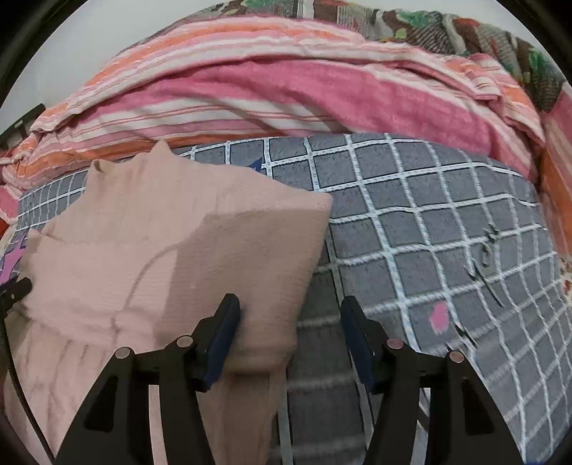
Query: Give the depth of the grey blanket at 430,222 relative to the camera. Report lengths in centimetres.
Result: roughly 15.9 cm
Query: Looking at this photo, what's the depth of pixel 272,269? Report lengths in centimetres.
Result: roughly 12.5 cm
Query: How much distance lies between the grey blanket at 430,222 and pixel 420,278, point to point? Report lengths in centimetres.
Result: roughly 5.5 cm
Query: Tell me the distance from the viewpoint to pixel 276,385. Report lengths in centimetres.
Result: roughly 9.0 cm
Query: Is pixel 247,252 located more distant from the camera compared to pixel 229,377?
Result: yes
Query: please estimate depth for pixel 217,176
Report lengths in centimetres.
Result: roughly 20.3 cm
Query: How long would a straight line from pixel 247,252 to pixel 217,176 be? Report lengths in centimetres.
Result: roughly 10.3 cm
